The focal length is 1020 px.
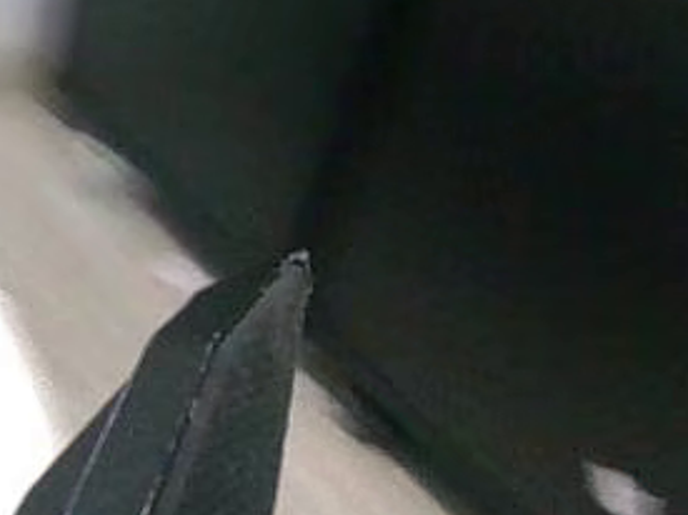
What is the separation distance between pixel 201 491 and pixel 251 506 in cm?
1.2

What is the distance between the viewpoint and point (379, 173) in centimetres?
87.8

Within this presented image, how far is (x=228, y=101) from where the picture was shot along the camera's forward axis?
1.00 meters

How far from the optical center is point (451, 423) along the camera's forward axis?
906 millimetres

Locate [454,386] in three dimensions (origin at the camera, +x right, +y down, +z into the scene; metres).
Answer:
(0.096, 0.110, 0.889)

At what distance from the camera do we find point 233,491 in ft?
0.29

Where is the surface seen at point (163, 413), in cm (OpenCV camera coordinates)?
(-1.3, 1.2, 8.3)

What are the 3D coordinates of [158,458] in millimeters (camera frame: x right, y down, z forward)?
(-13, 14, 79)

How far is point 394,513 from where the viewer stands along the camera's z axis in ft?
3.04

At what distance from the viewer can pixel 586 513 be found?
825 mm

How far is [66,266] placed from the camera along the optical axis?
110.0cm

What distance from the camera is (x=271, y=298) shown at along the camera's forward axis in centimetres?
10.1

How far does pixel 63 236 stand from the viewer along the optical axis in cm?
114.0
